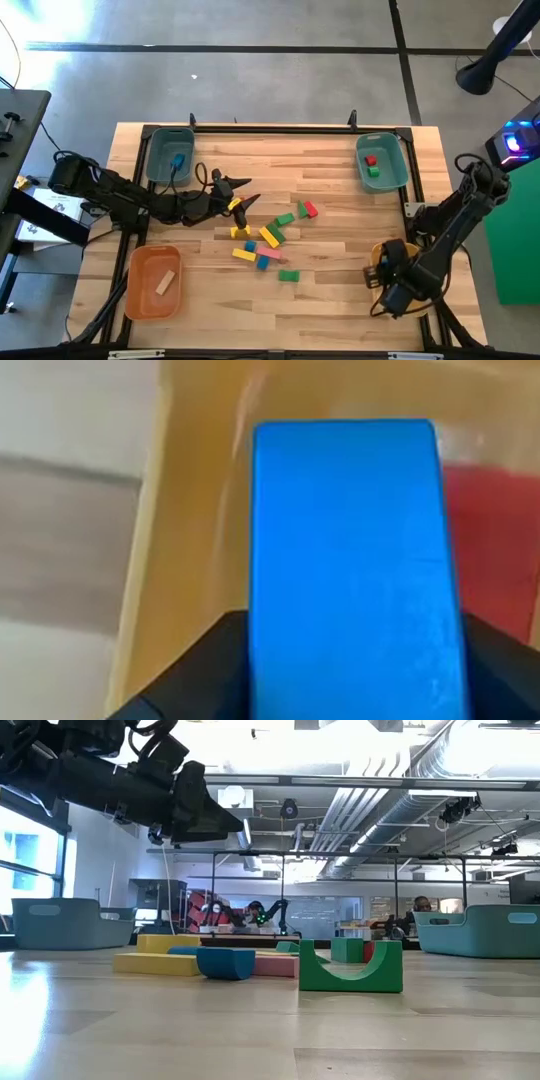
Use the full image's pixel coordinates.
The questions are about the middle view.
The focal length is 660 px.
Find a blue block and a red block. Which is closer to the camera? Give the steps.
Blue block: pixel (356, 623), depth ≈ 9.0 cm
Red block: pixel (500, 525), depth ≈ 16.1 cm
Depths: 9.0 < 16.1
Closer to the camera: blue block
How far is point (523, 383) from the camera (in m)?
0.17
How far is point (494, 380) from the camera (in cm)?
16.8
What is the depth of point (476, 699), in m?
0.09
